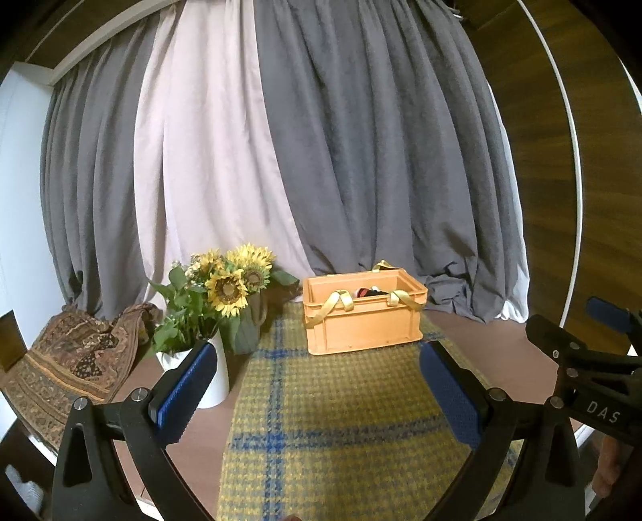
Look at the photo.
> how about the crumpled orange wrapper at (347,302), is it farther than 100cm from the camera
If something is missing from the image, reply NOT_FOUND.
NOT_FOUND
> Tell me how far into the scene the spot at pixel (399,457) sits, measured from the camera. (Unit: cm)
approximately 27.6cm
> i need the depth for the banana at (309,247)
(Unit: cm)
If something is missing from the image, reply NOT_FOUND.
NOT_FOUND
> Can you see an orange plastic crate?
yes
> The spot at pixel (426,454) — depth in cm?
approximately 26.8cm
